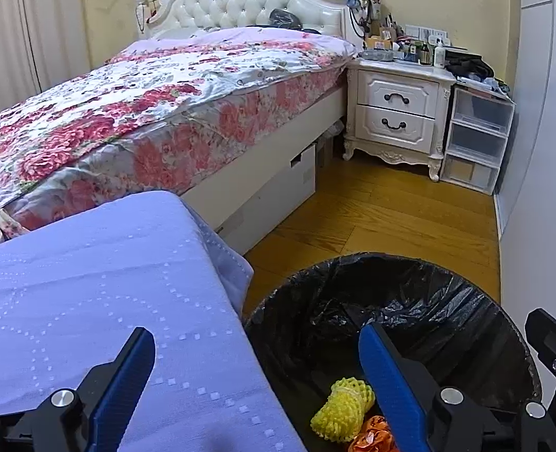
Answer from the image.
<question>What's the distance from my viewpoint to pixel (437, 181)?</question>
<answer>154.4 cm</answer>
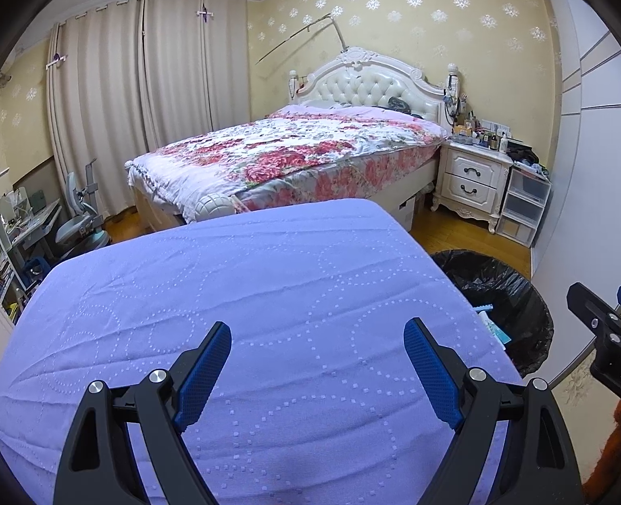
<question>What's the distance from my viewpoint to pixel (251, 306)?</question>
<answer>24.8 cm</answer>
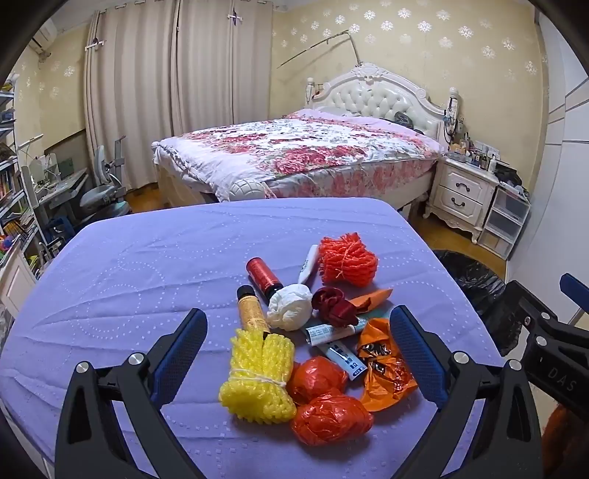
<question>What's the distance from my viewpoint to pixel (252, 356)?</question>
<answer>14.5 cm</answer>
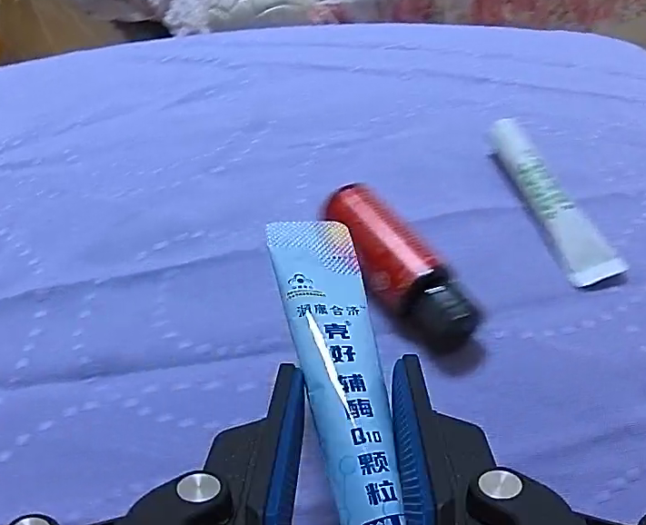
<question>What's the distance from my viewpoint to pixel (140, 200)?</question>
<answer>24.1 cm</answer>
